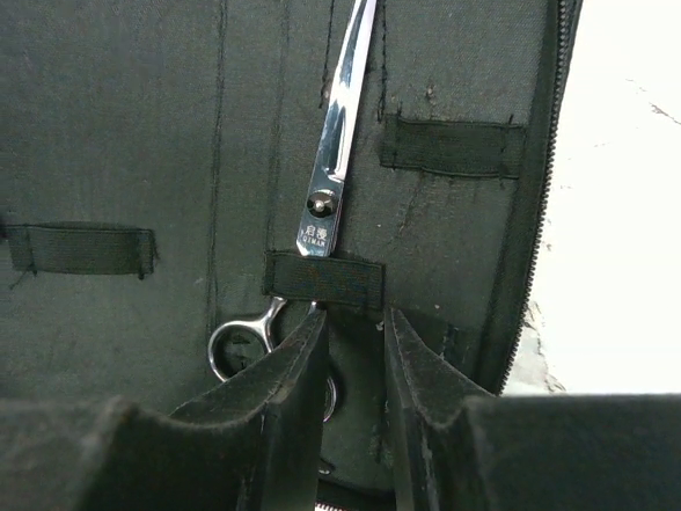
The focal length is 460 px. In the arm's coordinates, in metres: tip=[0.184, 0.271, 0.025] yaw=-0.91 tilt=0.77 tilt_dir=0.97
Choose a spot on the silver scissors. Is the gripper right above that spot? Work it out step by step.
Silver scissors: pixel (320, 218)
Spot straight below the gripper: (358, 318)
Error right in the picture ≈ -0.011 m
Error up in the picture ≈ 0.033 m
Picture right, in the arm's axes = (cos(yaw), sin(yaw)) = (cos(-0.91), sin(-0.91)) = (0.614, -0.790)
Picture up, in the arm's axes = (-sin(yaw), cos(yaw)) = (0.790, 0.614)
Move = error right * picture right + error up * picture up = -0.011 * (0.614, -0.790) + 0.033 * (0.790, 0.614) = (0.019, 0.029) m
Target = tip + move = (0.184, 0.271) + (0.019, 0.029) = (0.203, 0.300) m
Length of the move = sqrt(0.019^2 + 0.029^2) = 0.035 m
Lined up (within 0.02 m)? 0.035 >= 0.02, so no
